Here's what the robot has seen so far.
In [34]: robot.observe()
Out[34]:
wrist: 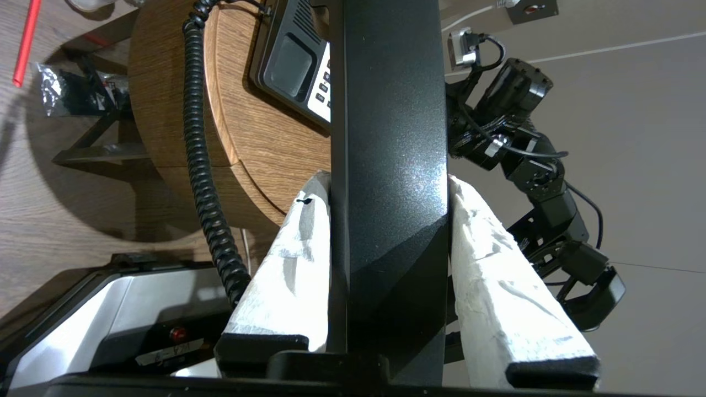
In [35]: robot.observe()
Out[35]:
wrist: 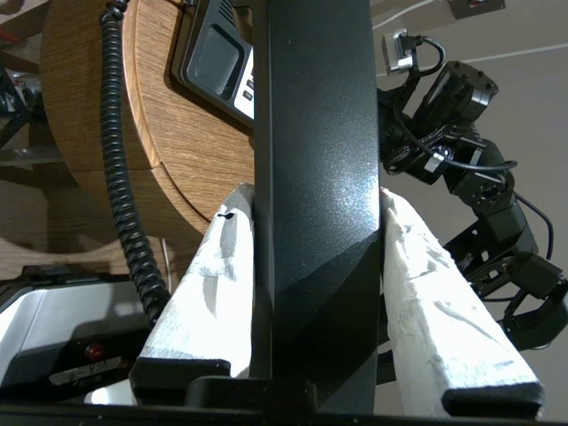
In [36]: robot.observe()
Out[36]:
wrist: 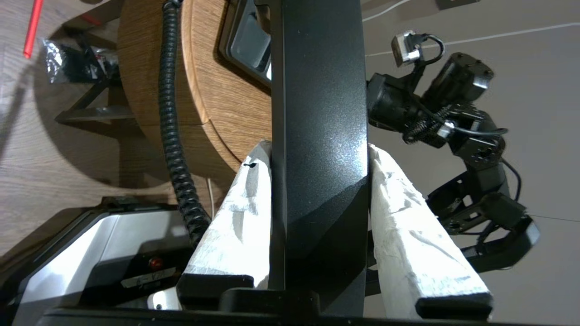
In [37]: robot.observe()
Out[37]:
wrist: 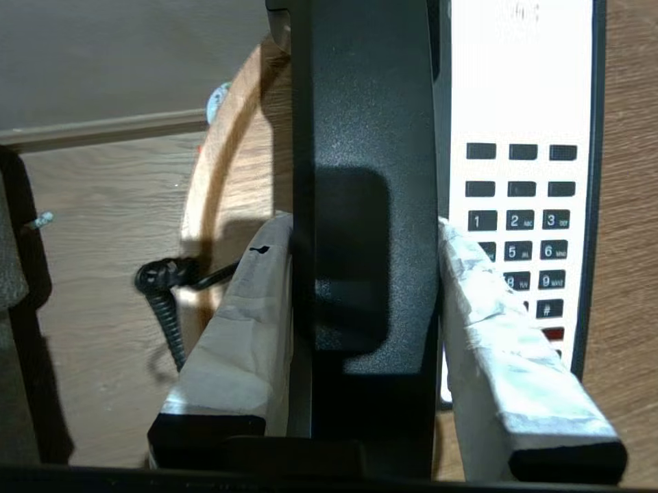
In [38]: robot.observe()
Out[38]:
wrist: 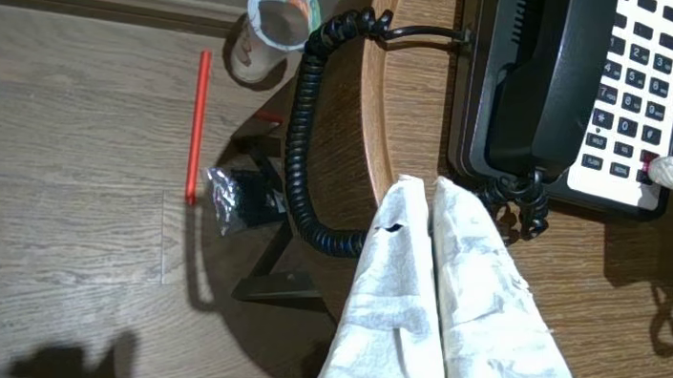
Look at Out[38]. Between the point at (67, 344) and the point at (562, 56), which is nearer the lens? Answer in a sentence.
In the depth comparison of the point at (562, 56) and the point at (67, 344), the closer one is the point at (562, 56).

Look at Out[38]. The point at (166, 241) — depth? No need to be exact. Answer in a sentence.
Along the camera's viewing axis, the point at (166, 241) is 88 centimeters out.

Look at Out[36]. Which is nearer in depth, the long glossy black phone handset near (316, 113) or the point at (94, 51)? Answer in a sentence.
Of the long glossy black phone handset near (316, 113) and the point at (94, 51), nearest the camera position is the long glossy black phone handset near (316, 113).

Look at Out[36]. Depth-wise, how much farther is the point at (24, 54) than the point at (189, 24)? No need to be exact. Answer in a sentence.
Along the optical axis, the point at (24, 54) is offset behind the point at (189, 24) by 34 centimeters.

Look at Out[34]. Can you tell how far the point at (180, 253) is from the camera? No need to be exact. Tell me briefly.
The point at (180, 253) sits 95 centimeters from the camera.

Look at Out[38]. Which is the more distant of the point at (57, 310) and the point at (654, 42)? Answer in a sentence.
From the camera's viewpoint, the farther of the point at (57, 310) and the point at (654, 42) is the point at (57, 310).

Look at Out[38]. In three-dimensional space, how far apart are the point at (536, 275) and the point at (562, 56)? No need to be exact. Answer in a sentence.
The straight-line distance between the point at (536, 275) and the point at (562, 56) is 14 centimeters.

